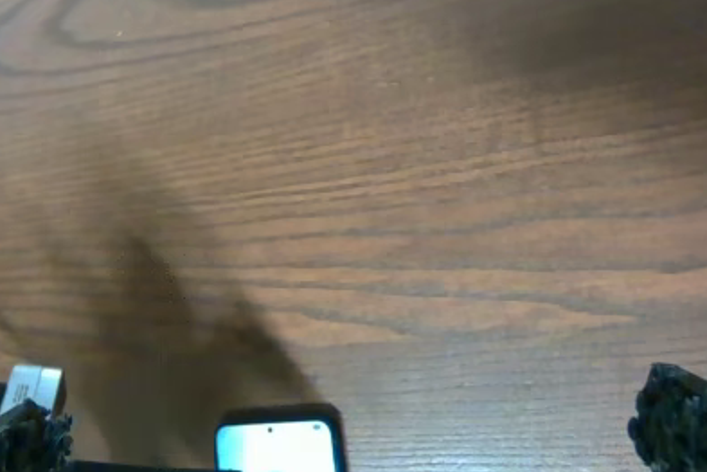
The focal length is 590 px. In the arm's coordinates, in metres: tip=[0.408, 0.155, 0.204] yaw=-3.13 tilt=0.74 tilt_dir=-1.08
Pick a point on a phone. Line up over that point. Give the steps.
Phone: at (279, 444)
Spot straight below the gripper: (491, 383)
Offset right in the image ≈ -0.112 m
Offset up in the image ≈ -0.035 m
Image right, in the arm's axes = (cos(yaw), sin(yaw)) = (cos(-3.13), sin(-3.13)) = (-1.000, -0.012)
Image up, in the arm's axes = (-sin(yaw), cos(yaw)) = (0.012, -1.000)
Move = offset right * image right + offset up * image up = -0.112 * (-1.000, -0.012) + (-0.035) * (0.012, -1.000) = (0.112, 0.036) m
New position = tip + move = (0.408, 0.155) + (0.112, 0.036) = (0.520, 0.191) m
Length of the move = sqrt(0.112^2 + 0.036^2) = 0.118 m
Lined up before the move (within 0.02 m)? 0.118 >= 0.02, so no
